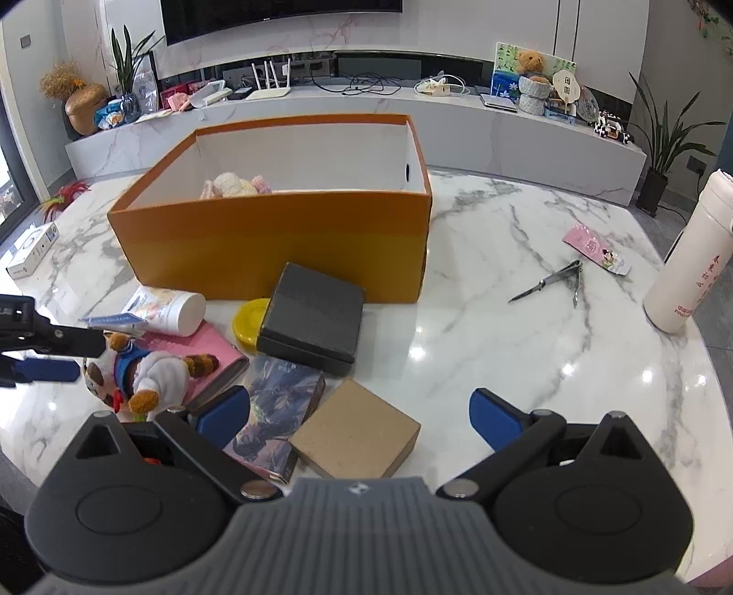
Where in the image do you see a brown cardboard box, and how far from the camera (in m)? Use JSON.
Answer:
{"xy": [355, 433], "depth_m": 0.191}

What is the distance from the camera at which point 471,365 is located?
27.5 centimetres

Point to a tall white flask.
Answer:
(687, 256)

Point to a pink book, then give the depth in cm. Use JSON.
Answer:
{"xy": [205, 338], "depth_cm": 27.4}

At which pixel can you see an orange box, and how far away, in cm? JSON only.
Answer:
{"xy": [274, 238], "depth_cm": 26.8}

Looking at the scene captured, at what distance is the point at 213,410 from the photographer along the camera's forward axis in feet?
0.322

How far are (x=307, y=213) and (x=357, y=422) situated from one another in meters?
0.154

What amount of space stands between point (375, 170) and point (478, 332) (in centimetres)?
26.2

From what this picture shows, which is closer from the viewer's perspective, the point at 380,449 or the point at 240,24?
the point at 380,449

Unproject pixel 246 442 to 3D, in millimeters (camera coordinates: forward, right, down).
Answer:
(210, -77, 90)

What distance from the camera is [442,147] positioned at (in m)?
1.332

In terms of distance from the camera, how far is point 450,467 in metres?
0.219

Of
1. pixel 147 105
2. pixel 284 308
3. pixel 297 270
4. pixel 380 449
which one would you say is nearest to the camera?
pixel 380 449

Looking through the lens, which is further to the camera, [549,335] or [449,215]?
[449,215]

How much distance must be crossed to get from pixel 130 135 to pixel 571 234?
6.911ft

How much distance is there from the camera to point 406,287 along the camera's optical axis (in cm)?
30.4

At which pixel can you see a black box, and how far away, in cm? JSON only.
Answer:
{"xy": [314, 315], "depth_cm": 25.6}

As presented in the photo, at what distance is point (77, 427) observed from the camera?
0.225 metres

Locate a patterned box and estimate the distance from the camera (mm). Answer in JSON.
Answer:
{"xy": [274, 412], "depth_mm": 225}

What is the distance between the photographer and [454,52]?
1191 mm

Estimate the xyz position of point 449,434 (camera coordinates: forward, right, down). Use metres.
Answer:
(0.236, 0.065, 0.093)

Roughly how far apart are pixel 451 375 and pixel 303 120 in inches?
13.62

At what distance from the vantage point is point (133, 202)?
28.6cm
